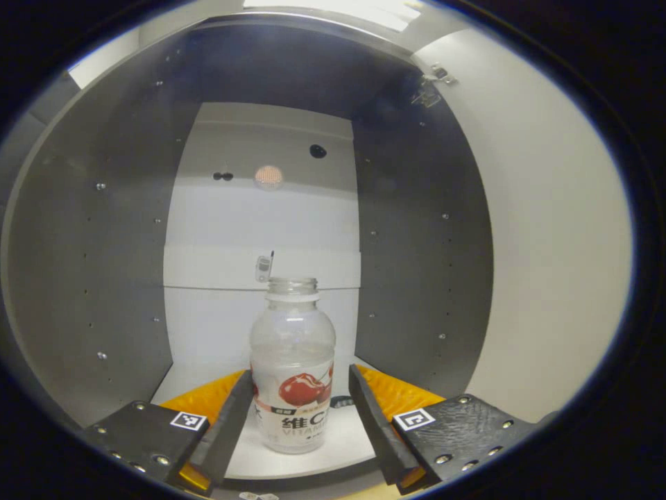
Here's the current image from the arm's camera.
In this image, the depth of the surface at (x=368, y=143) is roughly 40.8 centimetres.
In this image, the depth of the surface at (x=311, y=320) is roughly 13.7 centimetres.
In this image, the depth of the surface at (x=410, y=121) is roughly 28.3 centimetres.
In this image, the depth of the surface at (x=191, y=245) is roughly 32.8 centimetres.
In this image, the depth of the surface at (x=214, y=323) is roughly 33.2 centimetres.
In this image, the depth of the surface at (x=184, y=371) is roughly 27.3 centimetres.
